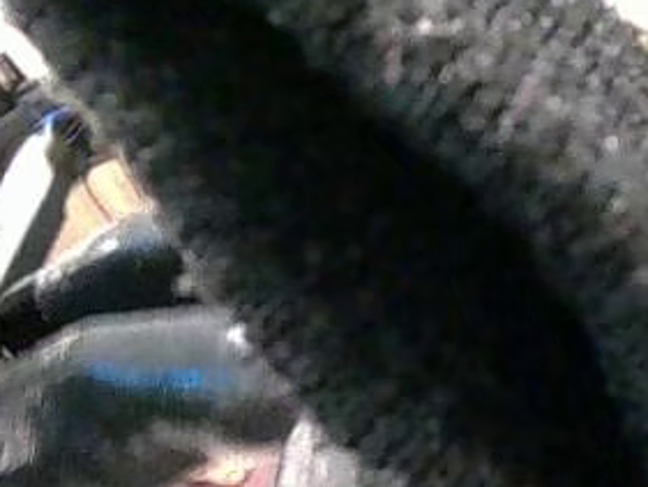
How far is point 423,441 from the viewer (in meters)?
0.060

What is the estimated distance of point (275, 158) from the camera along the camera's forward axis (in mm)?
62

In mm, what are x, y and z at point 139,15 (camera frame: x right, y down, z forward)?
(-11, -14, 61)

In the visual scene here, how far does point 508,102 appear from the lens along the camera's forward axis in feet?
0.195

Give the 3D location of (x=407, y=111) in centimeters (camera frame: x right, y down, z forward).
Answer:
(0.5, -0.8, 5.9)

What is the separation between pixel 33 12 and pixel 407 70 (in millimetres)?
24

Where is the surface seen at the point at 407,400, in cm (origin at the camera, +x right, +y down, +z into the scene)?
(0.6, 1.0, 6.1)

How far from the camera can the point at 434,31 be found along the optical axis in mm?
59

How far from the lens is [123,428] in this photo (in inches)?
3.99

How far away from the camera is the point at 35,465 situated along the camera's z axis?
11.3 centimetres

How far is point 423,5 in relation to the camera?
0.199ft

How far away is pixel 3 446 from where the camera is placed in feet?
0.383

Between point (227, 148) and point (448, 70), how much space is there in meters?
0.015

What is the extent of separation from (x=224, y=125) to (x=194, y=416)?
0.139 feet

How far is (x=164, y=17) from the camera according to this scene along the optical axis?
6.3cm
